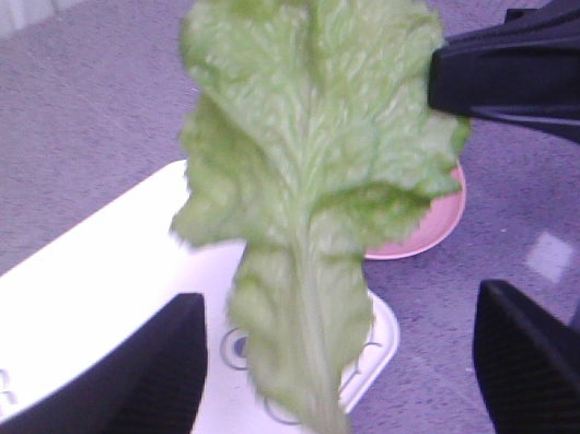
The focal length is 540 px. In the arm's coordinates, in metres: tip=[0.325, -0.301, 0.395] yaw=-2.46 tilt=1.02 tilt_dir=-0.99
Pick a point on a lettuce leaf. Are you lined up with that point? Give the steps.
Lettuce leaf: pixel (322, 156)
Spot straight below the gripper: (291, 418)
Error right in the picture ≈ 0.001 m
Error up in the picture ≈ 0.078 m
Picture right, in the arm's axes = (cos(yaw), sin(yaw)) = (cos(-2.46), sin(-2.46)) = (-0.777, -0.630)
Picture up, in the arm's axes = (-sin(yaw), cos(yaw)) = (0.630, -0.777)
Move = error right * picture right + error up * picture up = 0.001 * (-0.777, -0.630) + 0.078 * (0.630, -0.777) = (0.048, -0.061) m
Goal = tip + move = (0.325, -0.301) + (0.048, -0.061) = (0.373, -0.362) m
Distance to move = sqrt(0.048^2 + (-0.061)^2) = 0.078 m
Lined up (within 0.02 m)? 0.078 >= 0.02, so no
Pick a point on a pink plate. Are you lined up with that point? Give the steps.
Pink plate: pixel (441, 220)
Spot straight below the gripper: (291, 418)
Error right in the picture ≈ 0.166 m
Error up in the picture ≈ 0.244 m
Picture right, in the arm's axes = (cos(yaw), sin(yaw)) = (cos(-2.46), sin(-2.46)) = (-0.777, -0.630)
Picture up, in the arm's axes = (-sin(yaw), cos(yaw)) = (0.630, -0.777)
Move = error right * picture right + error up * picture up = 0.166 * (-0.777, -0.630) + 0.244 * (0.630, -0.777) = (0.025, -0.294) m
Goal = tip + move = (0.325, -0.301) + (0.025, -0.294) = (0.350, -0.595) m
Distance to move = sqrt(0.025^2 + (-0.294)^2) = 0.295 m
Lined up (within 0.02 m)? 0.295 >= 0.02, so no
